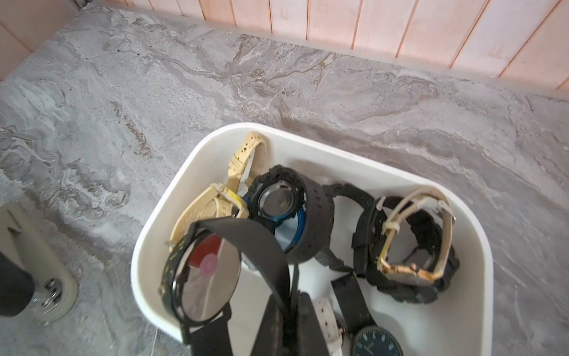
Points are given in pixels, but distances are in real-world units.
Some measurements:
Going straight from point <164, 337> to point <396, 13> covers 44.1 centimetres.
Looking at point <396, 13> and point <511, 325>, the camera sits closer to point <511, 325>.
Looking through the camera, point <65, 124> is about 34.7 centimetres away.
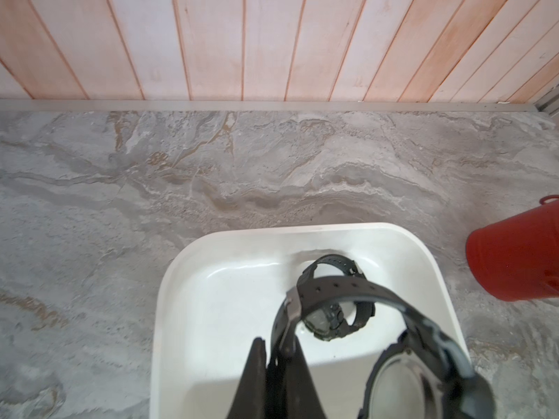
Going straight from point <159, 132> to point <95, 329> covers 21.1 centimetres.
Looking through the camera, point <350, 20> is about 28.2 centimetres away.
